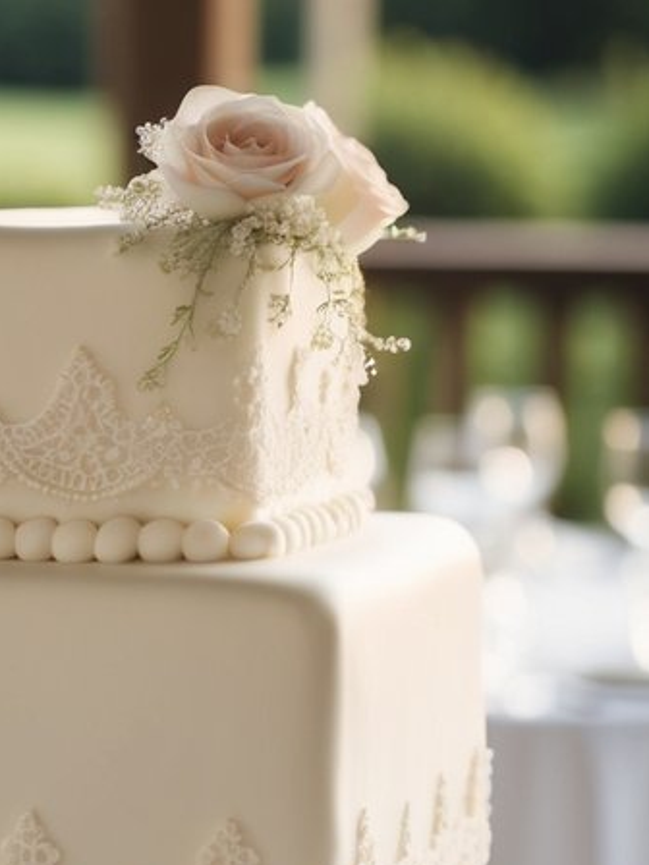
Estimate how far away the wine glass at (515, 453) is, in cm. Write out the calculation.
Edge pixels: (517, 387), (517, 519)
Real size ≈ 16.2 cm
Apparent size = 519 - 387 = 132 px
Focal length ≈ 3200 px
Distance from the camera = focal length × real size / apparent size = 3200 × 16.2 / 132 = 392.7 cm
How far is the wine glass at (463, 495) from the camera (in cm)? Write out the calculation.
Edge pixels: (420, 423), (493, 569)
Real size ≈ 20.0 cm
Apparent size = √((493 - 420)² + (569 - 423)²) = 163 px
Distance from the camera = focal length × real size / apparent size = 3200 × 20.0 / 163 = 392.6 cm
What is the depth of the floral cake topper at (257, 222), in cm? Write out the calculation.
Edge pixels: (100, 204), (407, 204)
Real size ≈ 16.8 cm
Apparent size = 407 - 100 = 307 px
Distance from the camera = focal length × real size / apparent size = 3200 × 16.8 / 307 = 175.1 cm
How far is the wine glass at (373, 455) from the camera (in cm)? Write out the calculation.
Edge pixels: (366, 412), (381, 497)
Real size ≈ 5.4 cm
Apparent size = √((381 - 366)² + (497 - 412)²) = 86 px
Distance from the camera = focal length × real size / apparent size = 3200 × 5.4 / 86 = 200.9 cm
